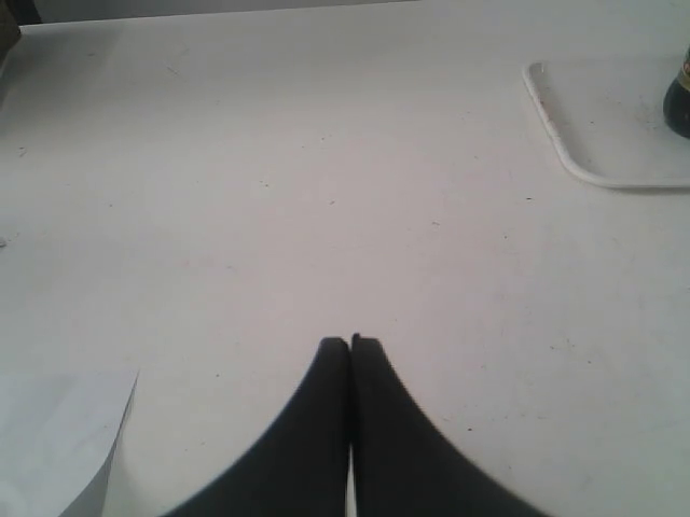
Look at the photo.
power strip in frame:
no
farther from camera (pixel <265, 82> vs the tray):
pixel <265, 82>
